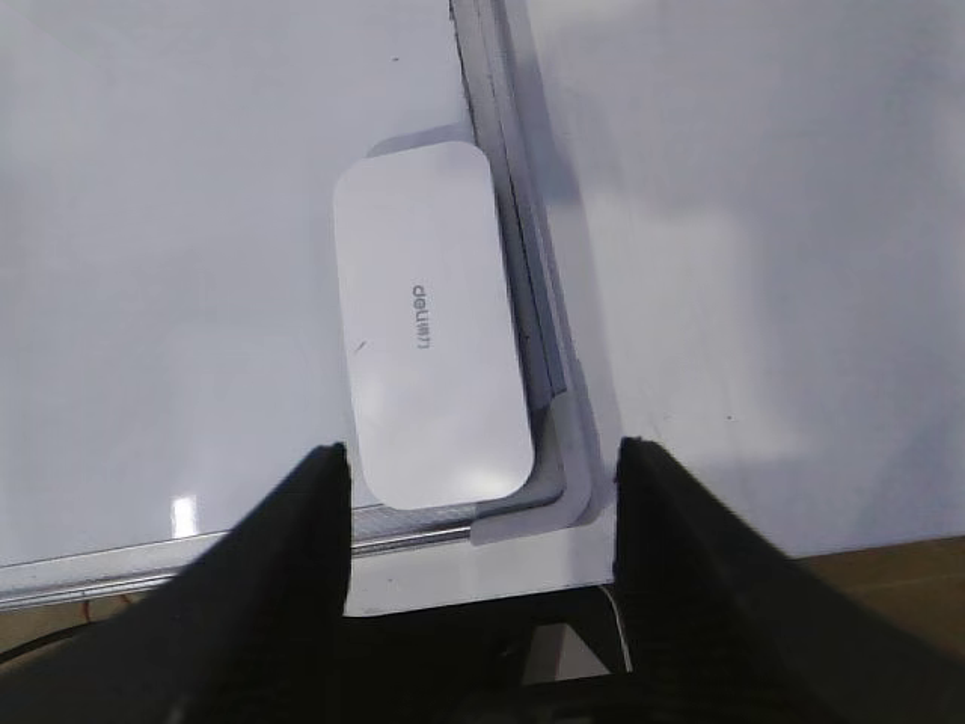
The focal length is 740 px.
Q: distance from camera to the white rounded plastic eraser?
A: The white rounded plastic eraser sits about 10.1in away.
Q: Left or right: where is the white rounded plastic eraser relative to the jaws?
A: Pretty sure it's left.
